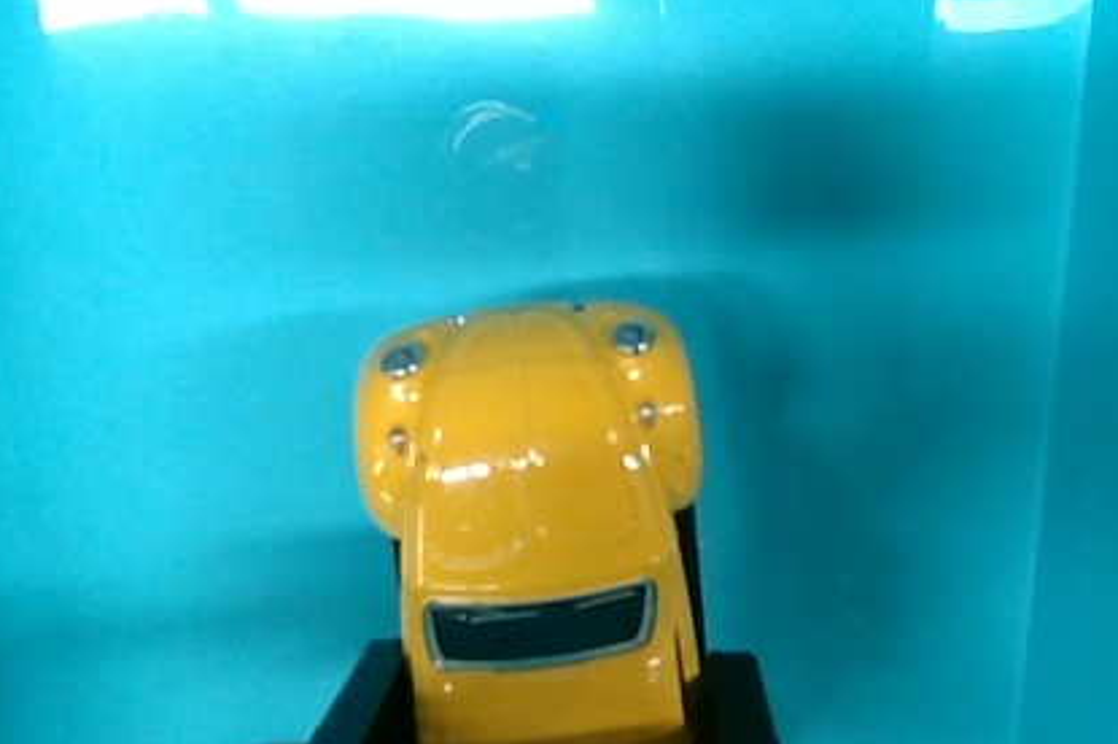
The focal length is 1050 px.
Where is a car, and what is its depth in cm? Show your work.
Position in the image: (537, 497)
Endpoints: (409, 661), (700, 622)
Span in the image = sqrt((700 - 409)^2 + (661 - 622)^2) = 294 px
Real span ≈ 3.8 cm
Depth = focal length * real span / span in the image = 1050 * 3.8 / 294 = 13.6 cm
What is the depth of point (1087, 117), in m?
0.187
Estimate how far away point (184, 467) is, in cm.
19.8
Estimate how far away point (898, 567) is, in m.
0.209
